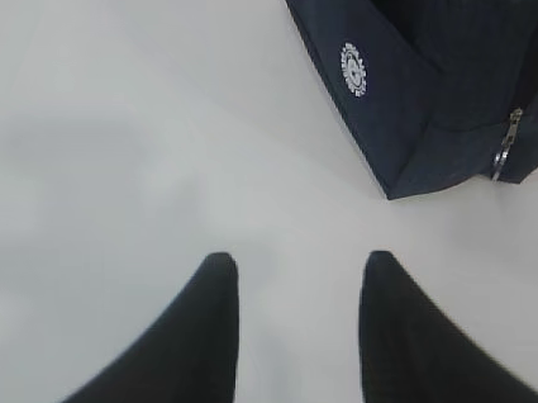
Which sideways move, left or right, lines the gripper up with the lunch bag @ column 465, row 1?
Answer: right
Quick check: if the gripper pushes 10 cm straight ahead, do the fingertips stop short of the lunch bag @ column 465, row 1?
Answer: yes
So the gripper's too far from the lunch bag @ column 465, row 1 — which way should it move in the image, up or down?
Answer: up
